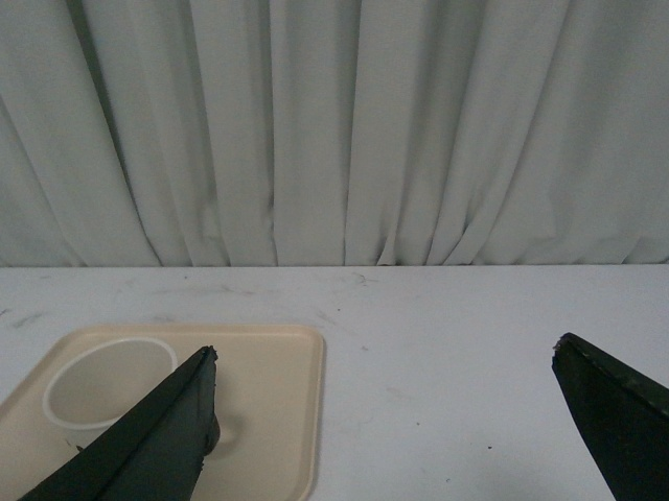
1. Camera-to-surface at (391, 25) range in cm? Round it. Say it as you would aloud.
Forty-two centimetres.
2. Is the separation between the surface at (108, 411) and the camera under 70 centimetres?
Yes.
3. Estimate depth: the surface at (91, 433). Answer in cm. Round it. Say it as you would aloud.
Twenty-eight centimetres.
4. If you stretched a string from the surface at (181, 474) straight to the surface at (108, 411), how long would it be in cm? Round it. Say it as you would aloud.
Thirty-five centimetres.
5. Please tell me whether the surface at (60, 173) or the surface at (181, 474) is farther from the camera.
The surface at (60, 173).
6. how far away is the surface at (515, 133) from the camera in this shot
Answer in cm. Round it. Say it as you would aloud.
Forty-eight centimetres.
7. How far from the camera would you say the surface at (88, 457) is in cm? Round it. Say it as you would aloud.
Seven centimetres.
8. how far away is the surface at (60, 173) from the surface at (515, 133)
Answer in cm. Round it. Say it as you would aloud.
Fifty-six centimetres.
